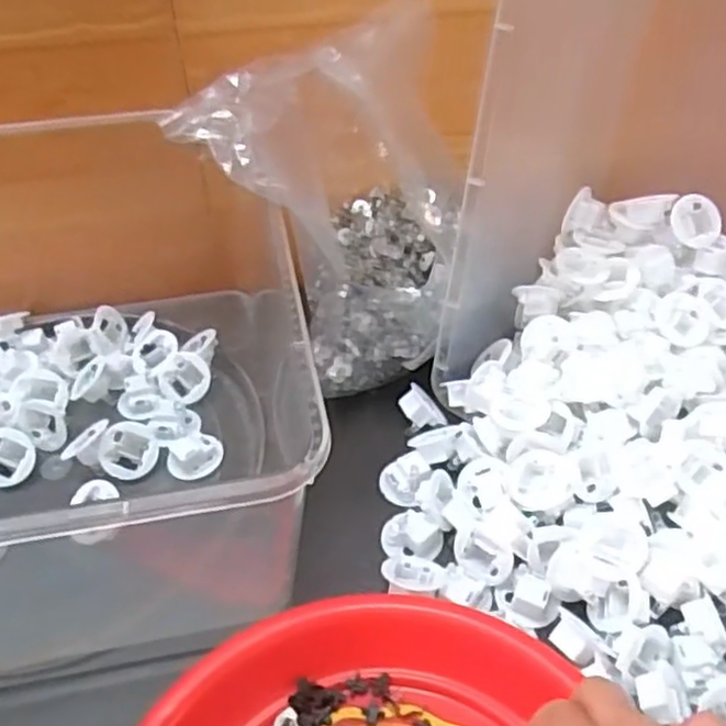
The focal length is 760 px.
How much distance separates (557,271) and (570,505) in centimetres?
14.8

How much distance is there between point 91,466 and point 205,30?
26.6cm

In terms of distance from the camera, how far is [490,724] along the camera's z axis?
1.128ft

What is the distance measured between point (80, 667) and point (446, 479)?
0.21 m

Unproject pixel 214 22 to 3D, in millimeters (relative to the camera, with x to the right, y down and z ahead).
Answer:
(-88, -202, 454)

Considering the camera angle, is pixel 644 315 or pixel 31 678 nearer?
pixel 31 678

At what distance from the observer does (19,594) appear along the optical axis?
15.92 inches

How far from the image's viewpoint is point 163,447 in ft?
1.49

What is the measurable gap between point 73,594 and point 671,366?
1.156 ft

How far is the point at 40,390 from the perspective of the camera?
0.48 meters

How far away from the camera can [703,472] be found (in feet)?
1.30

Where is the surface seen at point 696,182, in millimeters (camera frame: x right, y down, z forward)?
(214, -115, 485)

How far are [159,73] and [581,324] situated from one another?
297mm

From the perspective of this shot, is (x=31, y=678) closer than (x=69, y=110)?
Yes

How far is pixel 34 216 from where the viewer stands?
20.82 inches

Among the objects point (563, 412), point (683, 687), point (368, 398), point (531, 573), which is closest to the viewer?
point (683, 687)

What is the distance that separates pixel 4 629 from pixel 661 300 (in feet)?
1.34

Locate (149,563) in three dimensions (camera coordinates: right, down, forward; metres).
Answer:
(-0.115, 0.109, 0.415)

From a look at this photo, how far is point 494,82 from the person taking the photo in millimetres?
377

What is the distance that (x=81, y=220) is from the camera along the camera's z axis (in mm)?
536

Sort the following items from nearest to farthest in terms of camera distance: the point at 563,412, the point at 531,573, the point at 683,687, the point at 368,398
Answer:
the point at 683,687 < the point at 531,573 < the point at 563,412 < the point at 368,398

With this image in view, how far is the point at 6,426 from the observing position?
0.46 m

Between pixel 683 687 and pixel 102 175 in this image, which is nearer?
pixel 683 687
